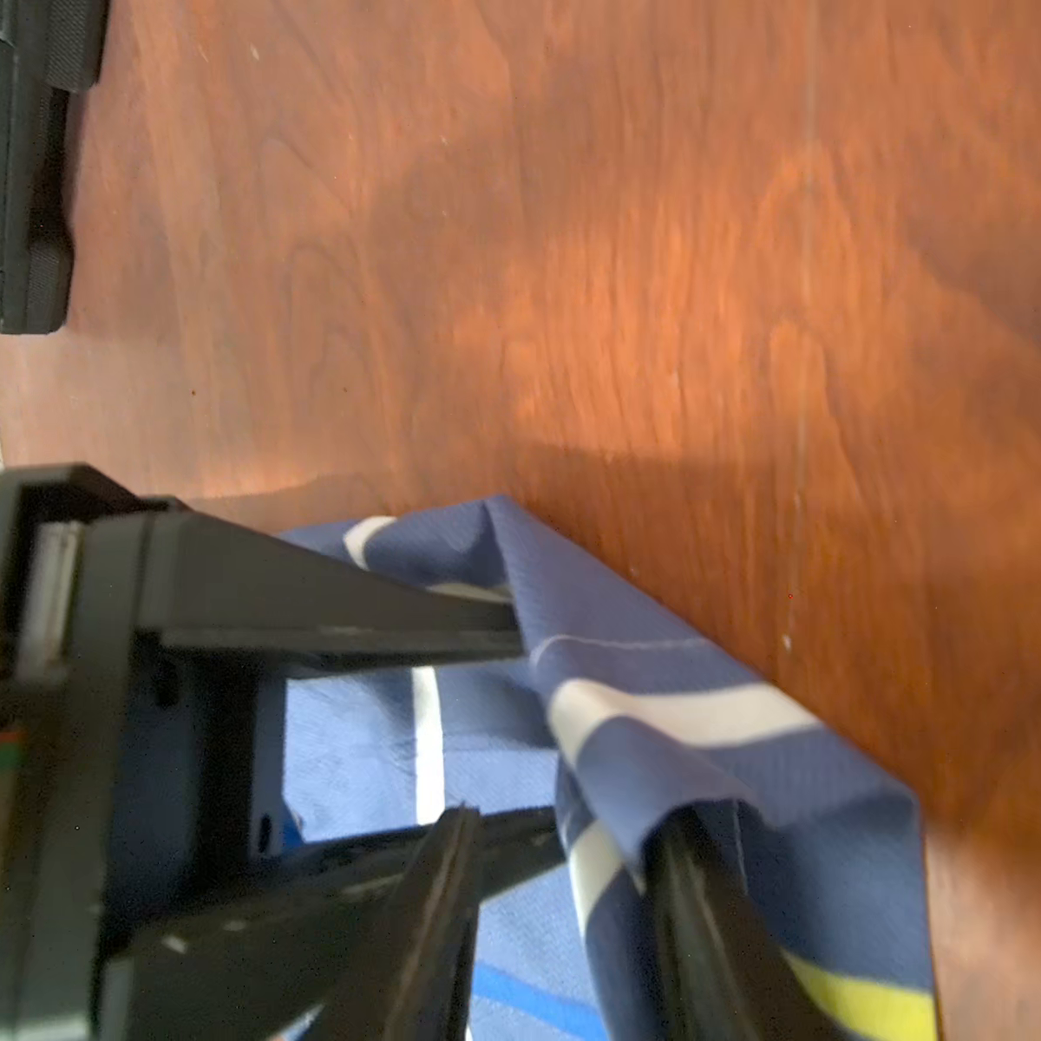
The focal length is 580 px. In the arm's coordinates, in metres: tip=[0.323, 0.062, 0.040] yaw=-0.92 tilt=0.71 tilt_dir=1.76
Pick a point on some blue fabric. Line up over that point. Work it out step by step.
Blue fabric: pixel (578, 728)
Going straight down, the gripper lands at: (591, 839)
Offset right in the picture ≈ -0.001 m
Offset up in the picture ≈ 0.018 m
Picture right, in the arm's axes = (cos(yaw), sin(yaw)) = (cos(-0.92), sin(-0.92)) = (0.606, -0.796)
Picture up, in the arm's axes = (-sin(yaw), cos(yaw)) = (0.796, 0.606)
Move = offset right · picture right + offset up · picture up = -0.001 · (0.606, -0.796) + 0.018 · (0.796, 0.606) = (0.014, 0.012) m
New position = tip + move = (0.323, 0.062) + (0.014, 0.012) = (0.337, 0.074) m
Distance to move = √(0.014² + 0.012²) = 0.018 m
Lined up to begin with (within 0.02 m)? 0.018 < 0.02, so yes
